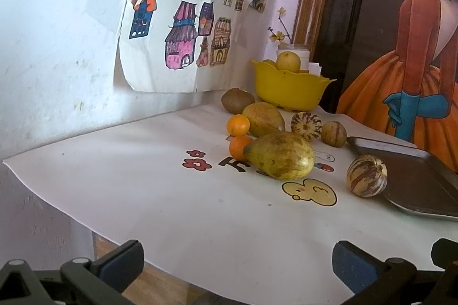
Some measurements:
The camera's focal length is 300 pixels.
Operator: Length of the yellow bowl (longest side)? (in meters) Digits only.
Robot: 0.167
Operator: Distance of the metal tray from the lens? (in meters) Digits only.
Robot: 0.407
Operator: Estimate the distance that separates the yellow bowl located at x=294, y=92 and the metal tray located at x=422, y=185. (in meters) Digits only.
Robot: 0.371
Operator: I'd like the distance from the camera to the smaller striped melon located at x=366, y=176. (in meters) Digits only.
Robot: 0.308
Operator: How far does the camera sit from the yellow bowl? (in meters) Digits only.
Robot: 0.666
